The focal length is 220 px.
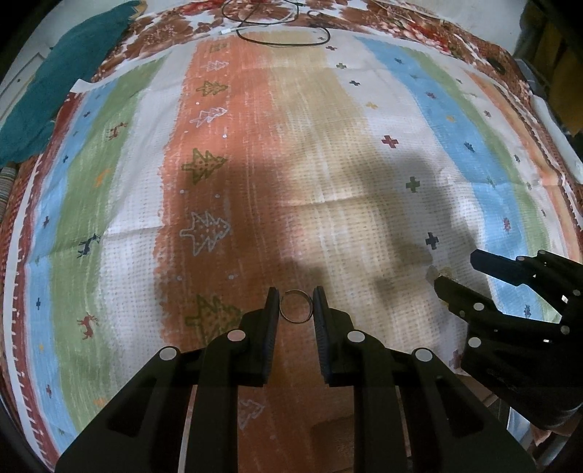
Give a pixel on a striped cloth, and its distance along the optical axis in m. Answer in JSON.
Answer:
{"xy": [328, 153], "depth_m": 0.197}

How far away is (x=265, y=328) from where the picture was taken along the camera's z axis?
0.262ft

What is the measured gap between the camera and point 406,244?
0.172 meters

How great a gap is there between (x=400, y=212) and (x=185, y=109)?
0.258 metres

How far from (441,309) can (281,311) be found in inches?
5.28

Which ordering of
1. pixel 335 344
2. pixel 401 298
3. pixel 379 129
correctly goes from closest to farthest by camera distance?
pixel 335 344
pixel 401 298
pixel 379 129

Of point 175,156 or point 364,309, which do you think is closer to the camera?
point 364,309

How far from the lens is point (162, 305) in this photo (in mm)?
141

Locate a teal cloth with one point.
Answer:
(55, 91)

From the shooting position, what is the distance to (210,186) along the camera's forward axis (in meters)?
0.177

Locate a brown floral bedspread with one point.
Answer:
(141, 46)

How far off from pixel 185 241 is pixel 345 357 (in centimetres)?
14.3

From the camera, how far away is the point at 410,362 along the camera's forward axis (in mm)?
61

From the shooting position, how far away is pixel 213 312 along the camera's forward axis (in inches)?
5.67

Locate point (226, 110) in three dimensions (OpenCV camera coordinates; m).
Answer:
(-0.076, -0.143, 0.208)

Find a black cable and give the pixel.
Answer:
(284, 44)

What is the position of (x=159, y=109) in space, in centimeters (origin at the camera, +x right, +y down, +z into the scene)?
(-17.1, -16.4, 20.9)

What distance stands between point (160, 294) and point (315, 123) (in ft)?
0.700

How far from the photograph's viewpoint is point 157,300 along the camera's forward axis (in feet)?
0.464

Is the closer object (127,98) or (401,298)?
(401,298)

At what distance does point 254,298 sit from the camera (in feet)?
0.496
